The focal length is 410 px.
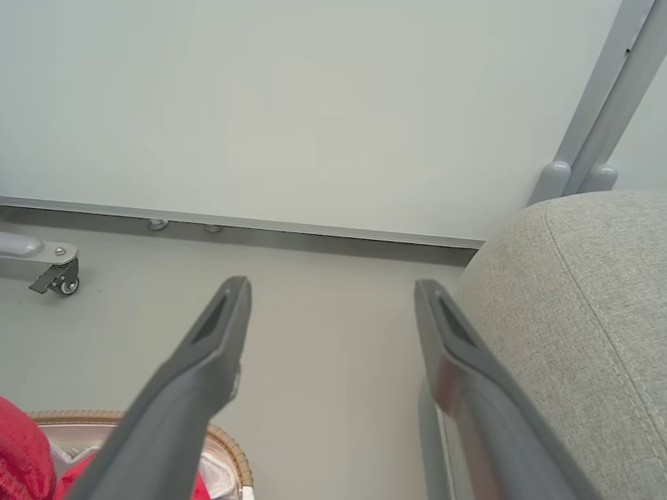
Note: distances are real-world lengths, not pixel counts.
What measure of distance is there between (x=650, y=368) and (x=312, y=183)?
1.641 ft

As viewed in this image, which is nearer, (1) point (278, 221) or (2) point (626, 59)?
(2) point (626, 59)

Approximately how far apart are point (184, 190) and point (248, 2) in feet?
1.005

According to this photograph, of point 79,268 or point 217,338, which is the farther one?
point 79,268

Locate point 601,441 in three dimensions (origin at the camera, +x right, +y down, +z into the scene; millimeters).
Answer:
(141, 101, 216)

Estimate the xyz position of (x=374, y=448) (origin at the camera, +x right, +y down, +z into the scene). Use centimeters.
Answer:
(5.0, 24.4, 50.2)

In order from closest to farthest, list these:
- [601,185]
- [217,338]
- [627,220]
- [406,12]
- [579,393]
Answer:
[217,338] → [579,393] → [627,220] → [406,12] → [601,185]

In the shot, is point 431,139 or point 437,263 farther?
point 437,263

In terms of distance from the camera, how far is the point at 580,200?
35.1cm

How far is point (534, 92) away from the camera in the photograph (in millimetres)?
539

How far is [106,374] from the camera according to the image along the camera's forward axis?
549 millimetres

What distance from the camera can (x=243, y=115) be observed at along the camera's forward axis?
58.2 centimetres

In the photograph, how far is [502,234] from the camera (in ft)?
1.235

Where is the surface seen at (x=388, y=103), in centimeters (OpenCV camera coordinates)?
(7.4, -19.7, 55.9)

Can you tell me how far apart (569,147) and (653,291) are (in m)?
0.394

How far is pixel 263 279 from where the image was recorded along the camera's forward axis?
2.312 feet

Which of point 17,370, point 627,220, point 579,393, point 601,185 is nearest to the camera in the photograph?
point 579,393

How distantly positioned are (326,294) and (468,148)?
1.029 ft

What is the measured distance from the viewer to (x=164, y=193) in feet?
2.224

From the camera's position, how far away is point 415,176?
62.8cm

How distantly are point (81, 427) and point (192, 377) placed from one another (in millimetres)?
375

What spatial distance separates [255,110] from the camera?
576 millimetres

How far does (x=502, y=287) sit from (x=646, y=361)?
0.115m
